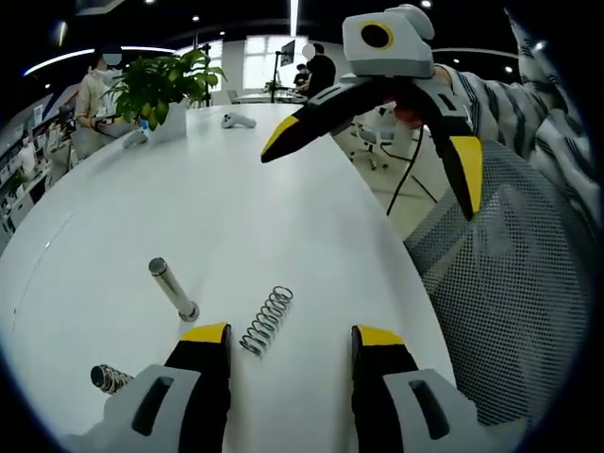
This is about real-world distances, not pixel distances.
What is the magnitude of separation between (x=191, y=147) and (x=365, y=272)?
489 millimetres

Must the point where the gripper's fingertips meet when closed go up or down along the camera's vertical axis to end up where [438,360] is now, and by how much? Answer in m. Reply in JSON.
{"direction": "down", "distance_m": 0.042}

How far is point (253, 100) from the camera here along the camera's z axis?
261.9cm

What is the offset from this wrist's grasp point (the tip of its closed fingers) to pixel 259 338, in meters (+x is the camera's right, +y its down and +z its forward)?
(-0.029, 0.013, 0.007)

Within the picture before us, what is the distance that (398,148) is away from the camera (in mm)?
2811

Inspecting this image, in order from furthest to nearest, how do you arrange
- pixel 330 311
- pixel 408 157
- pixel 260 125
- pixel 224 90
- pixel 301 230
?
pixel 224 90
pixel 408 157
pixel 260 125
pixel 301 230
pixel 330 311

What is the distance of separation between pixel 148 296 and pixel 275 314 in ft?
0.367

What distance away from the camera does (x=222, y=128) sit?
0.578 m

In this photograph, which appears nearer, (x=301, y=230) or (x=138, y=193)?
(x=301, y=230)

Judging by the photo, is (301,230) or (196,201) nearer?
(301,230)

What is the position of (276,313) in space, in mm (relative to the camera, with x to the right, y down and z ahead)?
(-14, 58, 138)

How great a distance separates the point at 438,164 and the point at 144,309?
2621mm

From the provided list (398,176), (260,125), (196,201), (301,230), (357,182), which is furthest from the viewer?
(398,176)

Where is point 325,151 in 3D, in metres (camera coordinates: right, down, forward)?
(0.065, -0.191, 0.425)

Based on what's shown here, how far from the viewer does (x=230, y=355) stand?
0.110m

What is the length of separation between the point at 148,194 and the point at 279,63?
2943 mm

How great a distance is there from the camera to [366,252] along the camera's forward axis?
7.61 inches

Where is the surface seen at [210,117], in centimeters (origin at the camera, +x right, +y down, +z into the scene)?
(-43.4, -59.6, 81.9)

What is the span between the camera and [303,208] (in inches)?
9.53

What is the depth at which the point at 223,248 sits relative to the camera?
0.183 metres

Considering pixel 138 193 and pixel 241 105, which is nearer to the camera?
pixel 138 193

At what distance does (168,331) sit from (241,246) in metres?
0.104

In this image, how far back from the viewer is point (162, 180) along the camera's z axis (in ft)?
0.938

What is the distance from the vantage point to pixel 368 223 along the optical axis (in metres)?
0.231

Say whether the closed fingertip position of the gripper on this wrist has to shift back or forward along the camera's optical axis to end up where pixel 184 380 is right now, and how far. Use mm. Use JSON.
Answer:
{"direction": "back", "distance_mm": 65}

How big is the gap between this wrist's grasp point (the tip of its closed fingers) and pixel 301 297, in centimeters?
3.6

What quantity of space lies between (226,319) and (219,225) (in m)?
0.111
